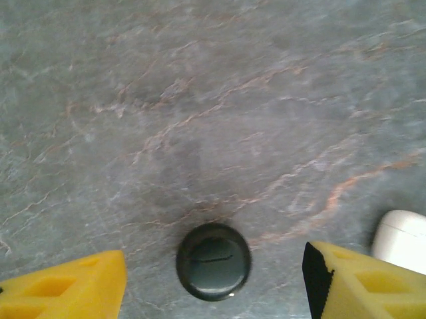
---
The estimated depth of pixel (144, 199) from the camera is 175 mm.
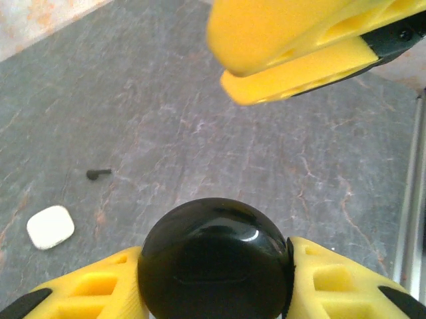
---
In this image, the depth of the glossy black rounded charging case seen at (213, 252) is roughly 71 mm.
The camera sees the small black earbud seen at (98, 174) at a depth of 360 mm.
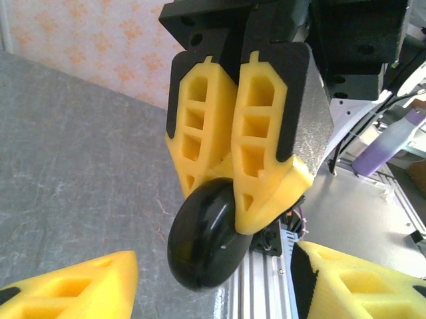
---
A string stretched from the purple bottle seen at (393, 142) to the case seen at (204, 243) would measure 874 mm.
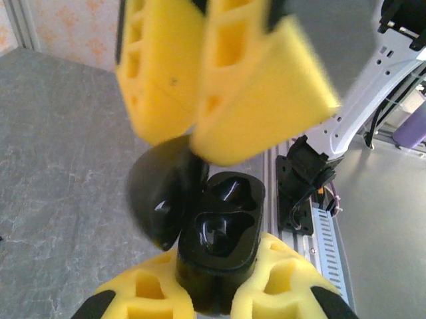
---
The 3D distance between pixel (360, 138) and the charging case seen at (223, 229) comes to 831 mm.
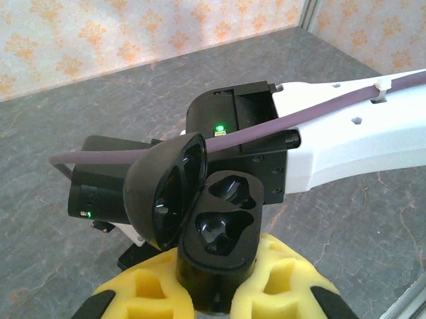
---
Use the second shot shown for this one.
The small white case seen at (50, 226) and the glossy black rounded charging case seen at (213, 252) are 303 mm apart.
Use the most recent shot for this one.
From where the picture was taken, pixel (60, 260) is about 364 mm away.
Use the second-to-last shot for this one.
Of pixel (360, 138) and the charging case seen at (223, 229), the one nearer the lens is the charging case seen at (223, 229).
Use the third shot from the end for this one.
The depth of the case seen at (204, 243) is 91 mm.
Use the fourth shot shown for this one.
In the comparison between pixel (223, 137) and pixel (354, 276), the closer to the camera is pixel (223, 137).
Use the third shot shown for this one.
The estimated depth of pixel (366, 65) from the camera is 111 mm.
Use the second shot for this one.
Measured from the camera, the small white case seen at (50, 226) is 304 mm away.
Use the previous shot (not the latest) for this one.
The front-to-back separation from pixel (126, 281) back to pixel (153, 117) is 27 mm.
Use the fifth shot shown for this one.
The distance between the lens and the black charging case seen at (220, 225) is 78 mm.
